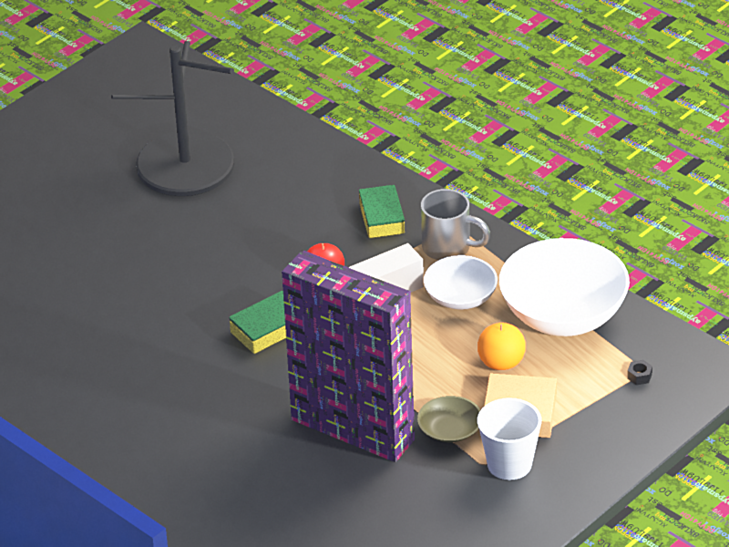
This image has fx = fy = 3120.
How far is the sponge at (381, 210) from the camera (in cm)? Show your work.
True size: about 5.9 cm
Edge pixels: (362, 213), (401, 208)
Apparent size = sqrt((401 - 362)^2 + (213 - 208)^2) = 39 px
Depth = focal length * true size / apparent size = 3120 * 5.9 / 39 = 472.0 cm
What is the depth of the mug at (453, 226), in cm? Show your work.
True size: about 10.1 cm
Edge pixels: (446, 189), (459, 255)
Apparent size = sqrt((459 - 446)^2 + (255 - 189)^2) = 67 px
Depth = focal length * true size / apparent size = 3120 * 10.1 / 67 = 470.3 cm
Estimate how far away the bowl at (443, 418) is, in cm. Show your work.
True size: about 8.4 cm
Edge pixels: (417, 418), (477, 418)
Apparent size = 477 - 417 = 60 px
Depth = focal length * true size / apparent size = 3120 * 8.4 / 60 = 436.8 cm
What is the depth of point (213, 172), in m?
4.818
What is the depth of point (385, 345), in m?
4.203
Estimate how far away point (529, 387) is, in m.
4.400
